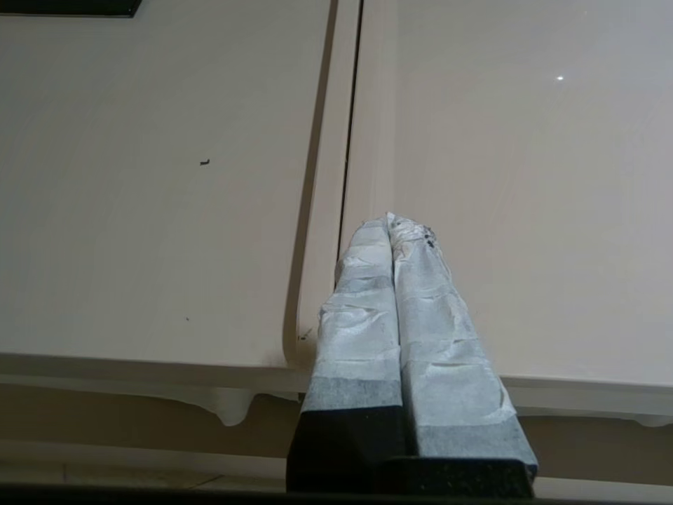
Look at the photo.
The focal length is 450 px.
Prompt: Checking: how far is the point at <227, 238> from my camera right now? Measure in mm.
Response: 250 millimeters

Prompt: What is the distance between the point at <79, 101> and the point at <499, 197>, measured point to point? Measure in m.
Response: 0.282 meters

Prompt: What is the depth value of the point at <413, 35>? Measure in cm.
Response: 32.1 centimeters

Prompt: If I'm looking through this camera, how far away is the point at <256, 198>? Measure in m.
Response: 0.262 meters

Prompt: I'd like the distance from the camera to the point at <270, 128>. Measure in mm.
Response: 287 millimeters

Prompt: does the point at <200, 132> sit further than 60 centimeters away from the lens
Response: No

